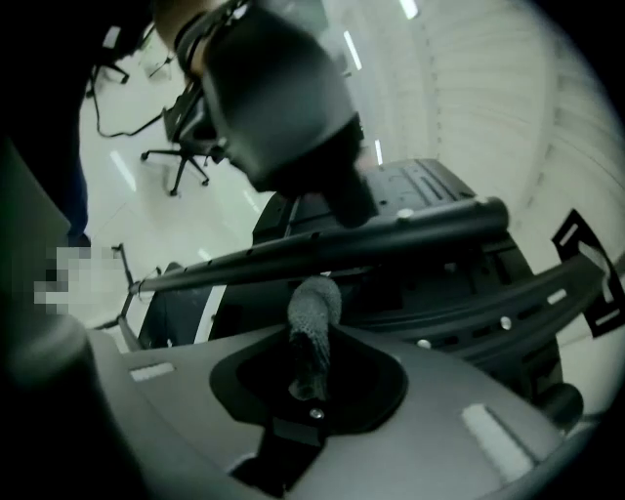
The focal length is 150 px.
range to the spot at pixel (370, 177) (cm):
45.8
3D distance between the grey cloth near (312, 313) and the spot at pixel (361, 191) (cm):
8.8
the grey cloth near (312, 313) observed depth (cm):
9.8
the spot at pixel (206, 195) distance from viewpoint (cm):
127.9
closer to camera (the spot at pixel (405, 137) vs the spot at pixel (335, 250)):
spot at pixel (335, 250)
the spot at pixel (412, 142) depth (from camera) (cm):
238.1
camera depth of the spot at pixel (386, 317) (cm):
12.6
